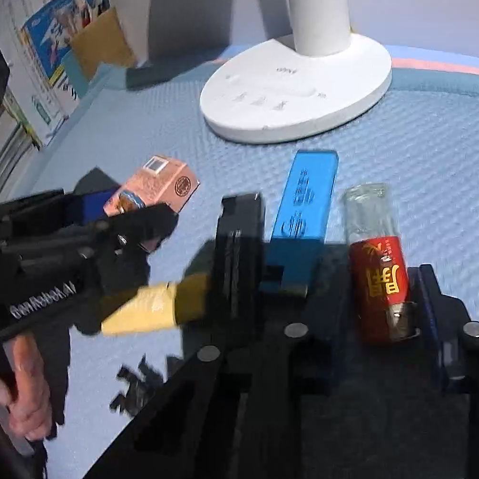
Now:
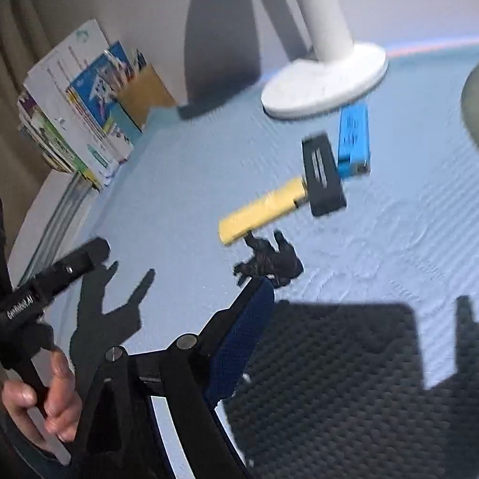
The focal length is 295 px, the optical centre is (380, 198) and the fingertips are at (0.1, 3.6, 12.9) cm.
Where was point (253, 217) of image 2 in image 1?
[139, 322]
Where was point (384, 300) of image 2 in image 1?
out of view
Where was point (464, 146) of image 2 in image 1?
out of view
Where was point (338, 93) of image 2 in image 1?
[303, 118]
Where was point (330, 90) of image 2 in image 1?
[294, 109]
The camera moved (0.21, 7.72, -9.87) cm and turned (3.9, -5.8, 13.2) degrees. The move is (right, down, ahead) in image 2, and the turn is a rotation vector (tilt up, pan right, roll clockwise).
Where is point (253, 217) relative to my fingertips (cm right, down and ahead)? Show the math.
Match in image 1: (139, 322)
Lens distortion: too large to triangulate
Depth ≈ 20.4 cm
Right of the camera ≈ -9.4 cm
Down from the camera ≈ 1.4 cm
From the fingertips = (right, down, depth) − fingertips = (-9.4, 1.4, 20.4) − (0.1, 3.6, 12.9) = (-9.5, -2.2, 7.5) cm
Would the fingertips close on that exact spot? no
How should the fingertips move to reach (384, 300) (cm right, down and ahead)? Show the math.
Match in image 1: out of view, so can't triangulate
Depth ≈ 15.5 cm
Right of the camera ≈ 0.2 cm
Down from the camera ≈ 5.6 cm
From the fingertips = (right, down, depth) − fingertips = (0.2, 5.6, 15.5) − (0.1, 3.6, 12.9) = (0.1, 2.0, 2.6) cm
Would the fingertips close on that exact spot? no
